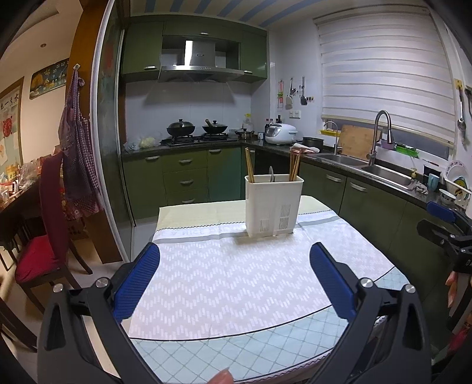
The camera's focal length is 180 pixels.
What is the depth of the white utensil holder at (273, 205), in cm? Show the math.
True size: about 14.3 cm
Edges: (245, 206), (299, 205)
Size in pixels = sqrt((299 - 245)^2 + (206 - 205)^2) = 54 px
Depth = focal length * true size / size in pixels = 180 * 14.3 / 54 = 47.7 cm
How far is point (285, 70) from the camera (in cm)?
178.8
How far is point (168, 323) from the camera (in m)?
0.238
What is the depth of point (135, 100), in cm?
176.2
